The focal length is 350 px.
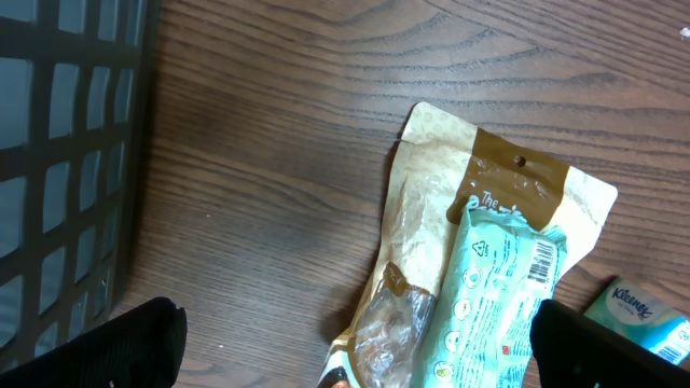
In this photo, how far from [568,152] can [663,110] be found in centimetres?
6.4

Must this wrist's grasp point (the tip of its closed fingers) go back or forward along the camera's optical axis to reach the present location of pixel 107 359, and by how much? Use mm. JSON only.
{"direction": "back", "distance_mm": 28}

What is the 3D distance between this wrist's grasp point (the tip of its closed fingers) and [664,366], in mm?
66

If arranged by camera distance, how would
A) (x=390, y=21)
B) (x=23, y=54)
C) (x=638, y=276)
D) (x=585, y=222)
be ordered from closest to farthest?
1. (x=23, y=54)
2. (x=390, y=21)
3. (x=585, y=222)
4. (x=638, y=276)

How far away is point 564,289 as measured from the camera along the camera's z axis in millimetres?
259

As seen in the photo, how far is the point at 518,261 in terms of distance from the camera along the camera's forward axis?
0.682 ft

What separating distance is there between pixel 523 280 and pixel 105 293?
25.3 centimetres

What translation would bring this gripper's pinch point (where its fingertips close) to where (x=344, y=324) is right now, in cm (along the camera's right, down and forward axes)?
(-0.1, 6.4, 16.7)

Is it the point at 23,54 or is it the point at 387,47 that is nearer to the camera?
the point at 23,54

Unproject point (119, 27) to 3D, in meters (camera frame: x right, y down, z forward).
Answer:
(-0.096, -0.070, 0.146)

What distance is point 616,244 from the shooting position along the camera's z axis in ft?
0.819

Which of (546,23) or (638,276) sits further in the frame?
(638,276)

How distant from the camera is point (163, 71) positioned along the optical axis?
0.212 m

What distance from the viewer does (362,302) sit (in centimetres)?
23.8

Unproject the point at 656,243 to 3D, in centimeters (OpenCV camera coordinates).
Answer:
(22.3, 3.5, 25.0)

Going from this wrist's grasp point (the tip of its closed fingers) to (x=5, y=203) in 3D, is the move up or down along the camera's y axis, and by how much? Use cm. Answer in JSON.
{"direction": "up", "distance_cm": 3.1}

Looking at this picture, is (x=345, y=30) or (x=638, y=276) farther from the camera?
(x=638, y=276)

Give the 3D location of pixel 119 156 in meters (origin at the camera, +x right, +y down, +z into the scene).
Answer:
(-0.116, -0.019, 0.176)

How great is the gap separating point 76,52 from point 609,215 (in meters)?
0.312

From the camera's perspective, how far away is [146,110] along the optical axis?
217 mm

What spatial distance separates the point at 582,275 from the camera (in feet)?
0.840

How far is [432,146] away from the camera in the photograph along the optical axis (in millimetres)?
218

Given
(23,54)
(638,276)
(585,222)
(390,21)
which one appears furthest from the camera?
(638,276)

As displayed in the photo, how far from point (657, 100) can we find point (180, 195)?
12.49 inches

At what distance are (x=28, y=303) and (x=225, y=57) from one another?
155 mm

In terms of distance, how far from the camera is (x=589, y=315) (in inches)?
10.16

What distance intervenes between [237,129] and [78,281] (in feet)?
0.385
